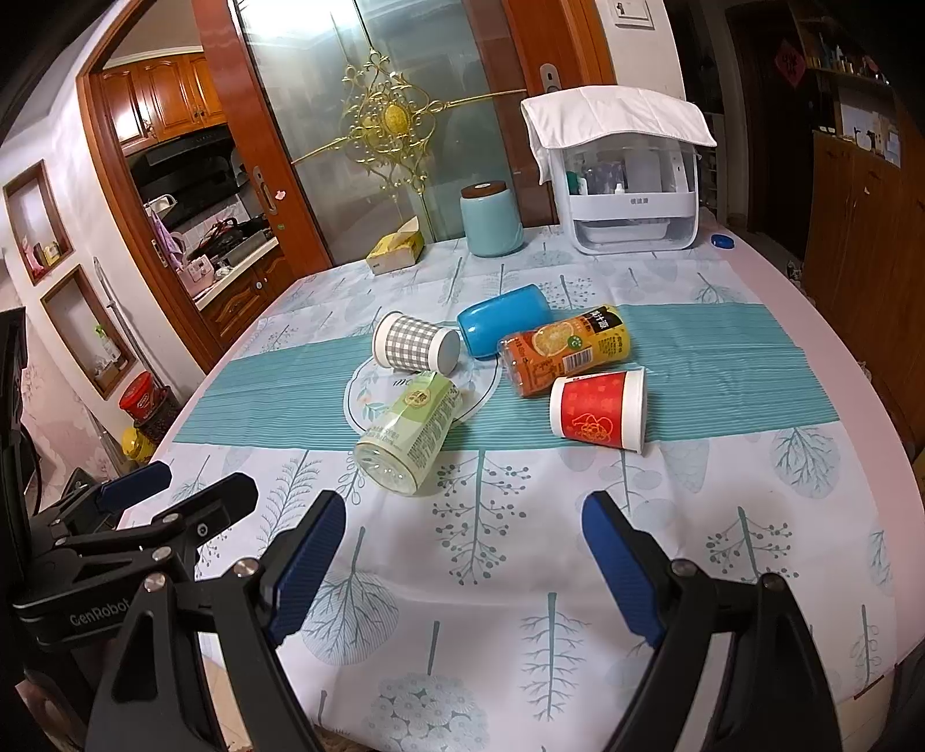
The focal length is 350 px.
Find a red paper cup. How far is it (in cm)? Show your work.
Pixel: (598, 410)
Opposite edges: (597, 445), (599, 373)
Span in the image = sqrt((599 - 597)^2 + (445 - 373)^2) = 72 px
True span: about 5.7 cm
Distance = focal length * true span / span in the image = 350 * 5.7 / 72 = 27.7 cm
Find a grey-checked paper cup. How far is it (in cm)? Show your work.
Pixel: (415, 342)
Opposite edges: (373, 335), (459, 357)
Span in the image = sqrt((459 - 373)^2 + (357 - 335)^2) = 89 px
True span: about 10.5 cm
Distance = focal length * true span / span in the image = 350 * 10.5 / 89 = 41.3 cm
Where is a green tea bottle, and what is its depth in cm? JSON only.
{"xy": [409, 431], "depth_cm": 28.5}
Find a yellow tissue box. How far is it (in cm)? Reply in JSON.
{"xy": [396, 248], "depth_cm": 68.0}
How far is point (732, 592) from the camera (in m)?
0.061
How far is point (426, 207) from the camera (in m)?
0.764
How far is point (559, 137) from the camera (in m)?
0.395
